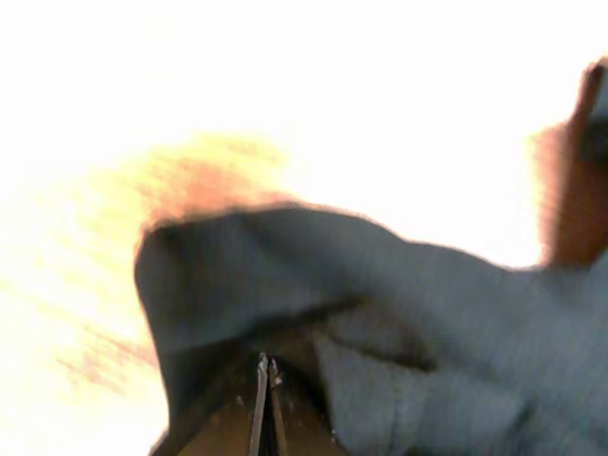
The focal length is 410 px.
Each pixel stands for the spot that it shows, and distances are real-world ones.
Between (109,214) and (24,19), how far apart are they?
74 mm

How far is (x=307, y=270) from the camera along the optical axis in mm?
124

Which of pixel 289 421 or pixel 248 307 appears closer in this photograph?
pixel 289 421

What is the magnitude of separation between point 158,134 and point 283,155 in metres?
0.041

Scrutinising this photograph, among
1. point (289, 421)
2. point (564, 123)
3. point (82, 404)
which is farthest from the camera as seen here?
point (564, 123)

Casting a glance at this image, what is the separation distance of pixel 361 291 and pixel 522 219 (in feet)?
0.188

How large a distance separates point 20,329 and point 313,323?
91mm

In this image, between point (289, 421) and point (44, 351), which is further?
point (44, 351)

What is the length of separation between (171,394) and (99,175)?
2.82 inches

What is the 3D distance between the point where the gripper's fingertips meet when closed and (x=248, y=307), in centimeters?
3.0

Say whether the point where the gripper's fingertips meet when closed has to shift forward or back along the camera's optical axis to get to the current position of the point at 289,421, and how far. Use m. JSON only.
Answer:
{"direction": "back", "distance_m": 0.032}

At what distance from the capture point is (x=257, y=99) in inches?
5.25

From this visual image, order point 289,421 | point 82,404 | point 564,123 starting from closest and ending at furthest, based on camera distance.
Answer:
point 289,421 < point 82,404 < point 564,123

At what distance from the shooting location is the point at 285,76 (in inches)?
5.31

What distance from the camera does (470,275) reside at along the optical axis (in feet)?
0.419

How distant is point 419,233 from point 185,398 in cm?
8.7

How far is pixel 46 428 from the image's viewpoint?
0.118 meters

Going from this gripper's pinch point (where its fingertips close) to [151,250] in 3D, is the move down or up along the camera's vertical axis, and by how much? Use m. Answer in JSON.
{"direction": "up", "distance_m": 0.027}

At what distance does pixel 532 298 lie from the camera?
127 mm

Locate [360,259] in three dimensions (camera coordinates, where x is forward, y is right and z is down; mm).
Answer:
(124, 16, 9)

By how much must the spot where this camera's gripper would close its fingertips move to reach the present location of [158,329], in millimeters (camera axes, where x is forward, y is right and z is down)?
(25, -35, -3)

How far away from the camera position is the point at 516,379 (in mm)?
123

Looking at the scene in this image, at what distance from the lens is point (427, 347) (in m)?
0.123

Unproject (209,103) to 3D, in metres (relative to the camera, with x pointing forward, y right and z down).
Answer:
(0.132, -0.031, -0.041)

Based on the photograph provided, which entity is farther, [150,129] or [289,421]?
[150,129]

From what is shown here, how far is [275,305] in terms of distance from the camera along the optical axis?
0.404ft

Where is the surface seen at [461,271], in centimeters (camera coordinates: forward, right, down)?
(12.8, 4.7, 1.3)
